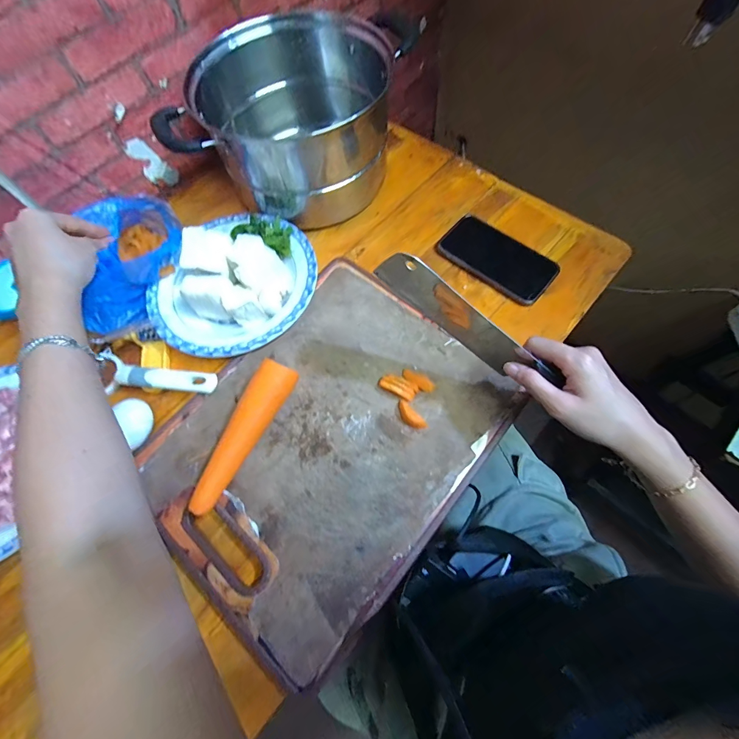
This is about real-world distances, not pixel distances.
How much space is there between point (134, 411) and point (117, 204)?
27.2 cm

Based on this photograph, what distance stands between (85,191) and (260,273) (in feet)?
0.893

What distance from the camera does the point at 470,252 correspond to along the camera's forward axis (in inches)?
18.39

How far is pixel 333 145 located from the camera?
449 millimetres

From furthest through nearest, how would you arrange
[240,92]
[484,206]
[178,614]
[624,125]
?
[624,125] → [484,206] → [240,92] → [178,614]

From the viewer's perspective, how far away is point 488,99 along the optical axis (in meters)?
0.933

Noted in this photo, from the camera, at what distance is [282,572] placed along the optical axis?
1.075ft

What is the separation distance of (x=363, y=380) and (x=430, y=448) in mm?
105

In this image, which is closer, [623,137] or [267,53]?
[267,53]

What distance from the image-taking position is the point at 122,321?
1.402 feet

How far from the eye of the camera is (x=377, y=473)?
14.04 inches

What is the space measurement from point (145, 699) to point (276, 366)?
26.5cm

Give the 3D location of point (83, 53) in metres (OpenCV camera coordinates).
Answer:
(-0.323, -0.357, 0.390)

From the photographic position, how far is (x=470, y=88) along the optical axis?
94.9cm

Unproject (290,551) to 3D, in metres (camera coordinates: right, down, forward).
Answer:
(-0.077, 0.177, 0.335)

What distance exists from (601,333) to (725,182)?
0.489 m

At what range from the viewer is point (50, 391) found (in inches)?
8.76

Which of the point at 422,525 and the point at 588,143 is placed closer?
the point at 422,525

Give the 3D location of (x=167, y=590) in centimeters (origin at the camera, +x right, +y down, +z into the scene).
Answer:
(-11.4, 12.5, 19.5)

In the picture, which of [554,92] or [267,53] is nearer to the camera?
[267,53]

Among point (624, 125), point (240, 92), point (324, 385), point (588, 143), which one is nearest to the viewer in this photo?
point (324, 385)

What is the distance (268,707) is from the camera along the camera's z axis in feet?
0.978

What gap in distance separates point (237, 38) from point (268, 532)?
55.9cm
